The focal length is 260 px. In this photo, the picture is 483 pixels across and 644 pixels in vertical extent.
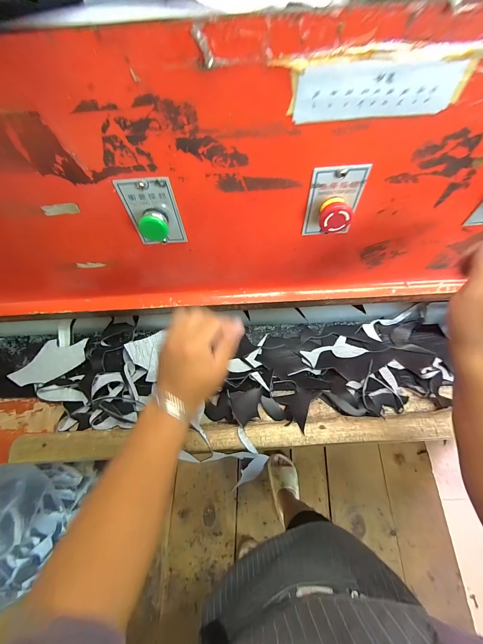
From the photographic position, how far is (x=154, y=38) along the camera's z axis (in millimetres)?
188

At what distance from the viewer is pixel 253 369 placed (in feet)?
1.569

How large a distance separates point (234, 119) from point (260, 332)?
1.206 ft

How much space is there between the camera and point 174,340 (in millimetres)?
279

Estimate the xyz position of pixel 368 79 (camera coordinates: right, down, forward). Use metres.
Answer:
(0.102, -0.195, 0.211)

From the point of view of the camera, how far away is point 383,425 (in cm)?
39.7

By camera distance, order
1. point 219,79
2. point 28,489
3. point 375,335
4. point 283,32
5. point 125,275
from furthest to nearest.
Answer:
point 28,489
point 125,275
point 375,335
point 219,79
point 283,32

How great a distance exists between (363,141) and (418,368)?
15.61 inches

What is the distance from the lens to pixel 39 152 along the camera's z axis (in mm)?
251

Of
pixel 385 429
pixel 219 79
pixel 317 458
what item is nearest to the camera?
pixel 219 79

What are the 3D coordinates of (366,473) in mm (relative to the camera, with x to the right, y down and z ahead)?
(544, 664, 1146)

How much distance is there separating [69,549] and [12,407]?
34.9 centimetres

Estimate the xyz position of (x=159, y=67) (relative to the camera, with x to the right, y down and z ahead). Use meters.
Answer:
(-0.063, -0.195, 0.201)

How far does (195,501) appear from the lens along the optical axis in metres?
1.109

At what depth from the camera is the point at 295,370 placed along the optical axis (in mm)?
484

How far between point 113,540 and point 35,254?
1.867 feet

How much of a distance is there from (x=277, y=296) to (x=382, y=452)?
1.121 m

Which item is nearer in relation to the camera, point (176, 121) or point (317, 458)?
point (176, 121)

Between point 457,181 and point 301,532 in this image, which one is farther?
point 301,532

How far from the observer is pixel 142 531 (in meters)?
0.258

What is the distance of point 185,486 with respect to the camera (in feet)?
3.735

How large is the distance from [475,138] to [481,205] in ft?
0.328

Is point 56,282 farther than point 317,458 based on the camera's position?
No
